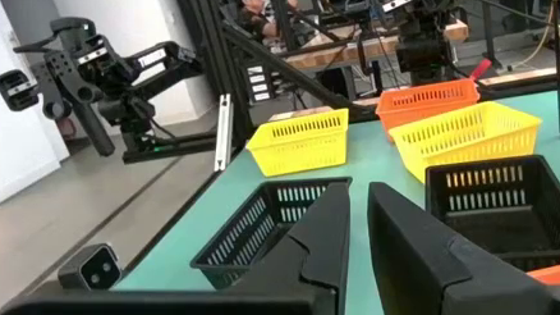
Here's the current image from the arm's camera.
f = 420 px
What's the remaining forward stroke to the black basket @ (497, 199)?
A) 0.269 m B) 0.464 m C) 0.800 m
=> A) 0.269 m
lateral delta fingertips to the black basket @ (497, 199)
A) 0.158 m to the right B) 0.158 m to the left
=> A) 0.158 m to the right
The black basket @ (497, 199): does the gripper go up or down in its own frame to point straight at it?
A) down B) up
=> A) down
